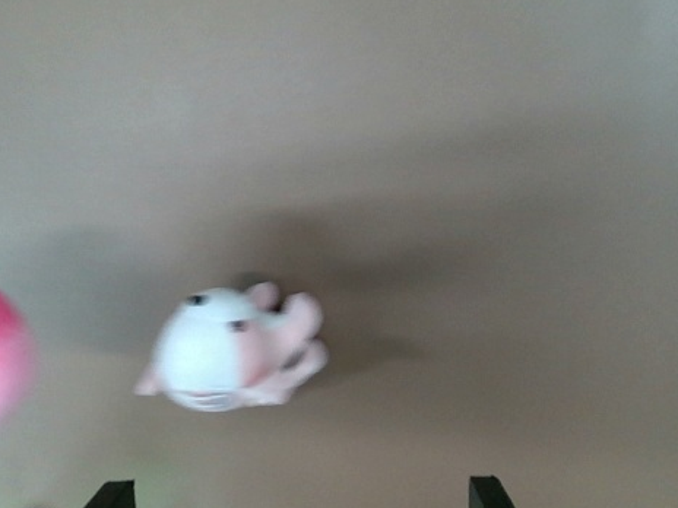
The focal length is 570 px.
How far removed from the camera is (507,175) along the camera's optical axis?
48.4 centimetres

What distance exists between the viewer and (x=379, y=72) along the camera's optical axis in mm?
506

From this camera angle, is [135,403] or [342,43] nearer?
[342,43]

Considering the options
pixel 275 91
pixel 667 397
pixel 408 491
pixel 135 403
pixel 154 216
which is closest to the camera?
pixel 667 397

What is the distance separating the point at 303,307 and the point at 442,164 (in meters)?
0.202

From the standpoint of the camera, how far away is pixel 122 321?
29.39 inches

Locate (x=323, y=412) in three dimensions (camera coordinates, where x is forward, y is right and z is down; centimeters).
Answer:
(64.6, -1.8, 18.3)

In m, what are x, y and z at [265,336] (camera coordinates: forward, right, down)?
(0.522, -0.068, 0.077)

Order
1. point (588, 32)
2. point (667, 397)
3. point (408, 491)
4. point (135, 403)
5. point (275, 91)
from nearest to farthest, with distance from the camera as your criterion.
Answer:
point (588, 32), point (667, 397), point (275, 91), point (408, 491), point (135, 403)

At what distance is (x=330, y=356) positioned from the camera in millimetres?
618

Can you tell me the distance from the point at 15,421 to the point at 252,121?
0.711 m

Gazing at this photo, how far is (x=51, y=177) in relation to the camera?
28.46 inches

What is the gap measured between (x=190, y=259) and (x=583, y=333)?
430mm

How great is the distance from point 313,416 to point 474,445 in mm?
188

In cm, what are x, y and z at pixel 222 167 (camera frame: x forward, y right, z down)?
(60.7, -12.3, -9.2)

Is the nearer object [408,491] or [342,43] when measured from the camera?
[342,43]

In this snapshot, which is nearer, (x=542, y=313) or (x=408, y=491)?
(x=542, y=313)

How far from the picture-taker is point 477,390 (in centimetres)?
55.4

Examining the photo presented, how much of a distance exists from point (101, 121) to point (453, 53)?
0.413 m

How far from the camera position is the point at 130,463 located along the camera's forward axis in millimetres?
830

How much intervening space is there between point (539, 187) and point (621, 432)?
0.780 feet

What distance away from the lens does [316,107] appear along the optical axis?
541 mm

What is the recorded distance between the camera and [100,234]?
28.20 inches
